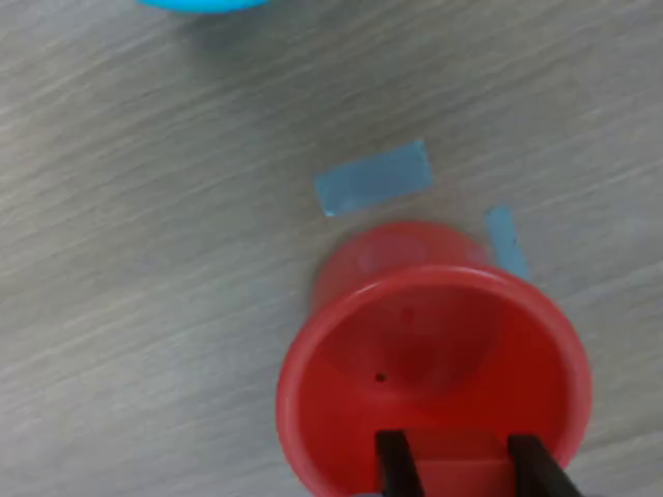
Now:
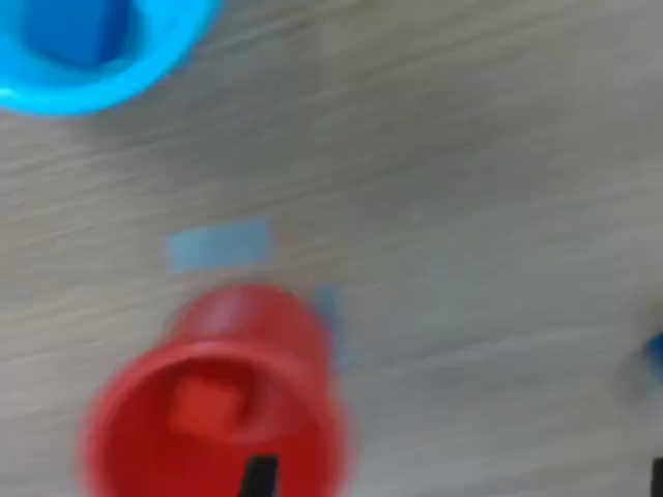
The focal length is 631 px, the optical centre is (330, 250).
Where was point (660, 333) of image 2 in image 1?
out of view
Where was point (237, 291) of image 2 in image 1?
[400, 227]
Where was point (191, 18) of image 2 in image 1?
out of view
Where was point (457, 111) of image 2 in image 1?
out of view
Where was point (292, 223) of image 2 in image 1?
[452, 140]
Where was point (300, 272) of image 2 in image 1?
[464, 197]
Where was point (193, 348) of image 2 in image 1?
[403, 277]
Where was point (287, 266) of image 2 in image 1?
[449, 192]
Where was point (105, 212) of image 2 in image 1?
[242, 159]
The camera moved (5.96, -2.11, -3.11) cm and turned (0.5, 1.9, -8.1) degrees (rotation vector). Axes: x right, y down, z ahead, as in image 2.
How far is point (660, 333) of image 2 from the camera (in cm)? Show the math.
In image 1: out of view, so can't triangulate
Depth ≈ 28.9 cm
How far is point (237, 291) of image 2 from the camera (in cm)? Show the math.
In image 1: (400, 227)
Lens distortion: small
With the camera's turn undone = (400, 227) rotated by (-0.5, -1.9, 8.1) degrees = (381, 241)
Shift in x = 381 − 237 = 144 px
Pixels from centre = 381 − 330 = 51 px
Depth = (focal length × move right − pixels from centre × move ahead) / shift = (631 × 5.96 − 51 × (-3.11)) / 144 = (3760.76 − (-158.61)) / 144 = 3919.37 / 144 = 27.2 cm
